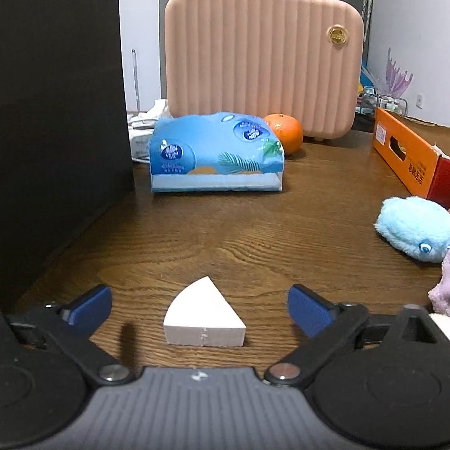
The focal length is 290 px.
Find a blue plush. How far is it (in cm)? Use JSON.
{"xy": [417, 233], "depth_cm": 19.4}
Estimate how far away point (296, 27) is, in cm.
33.6
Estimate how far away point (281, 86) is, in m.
0.391
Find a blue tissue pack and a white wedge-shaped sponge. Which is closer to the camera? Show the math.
Blue tissue pack: at (216, 153), depth ≈ 26.9 cm
White wedge-shaped sponge: at (204, 320), depth ≈ 14.8 cm
Comparison: 14.8 < 26.9
Answer: white wedge-shaped sponge
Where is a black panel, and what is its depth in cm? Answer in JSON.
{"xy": [3, 130], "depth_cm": 14.4}
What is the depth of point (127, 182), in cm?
29.4
